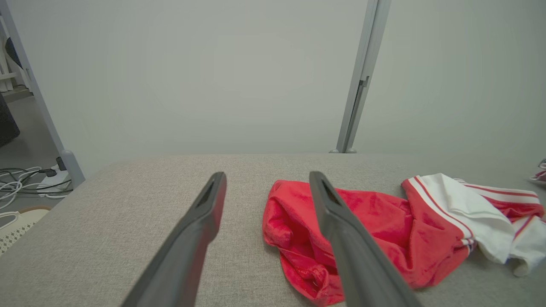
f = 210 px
Input: Can you estimate how far the garment near (383, 221) is from the point at (491, 273)?
Output: About 132mm
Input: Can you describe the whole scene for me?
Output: A table with a speckled beige-grey surface stands in front of pale panels with metal frames. Crumpled red cloth and a red and white striped piece lie toward the right, while the left of the table is mostly clear. White and dark cables are tangled beyond the table's left edge, and two dark gripper fingers reach in from the bottom.
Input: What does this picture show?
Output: It shows a robot gripper's two dark fingers over a table with crumpled red and white fabric lying on it.
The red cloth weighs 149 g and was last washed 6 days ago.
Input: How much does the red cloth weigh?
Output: 149 g
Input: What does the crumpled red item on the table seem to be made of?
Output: It seems to be made of soft fabric.
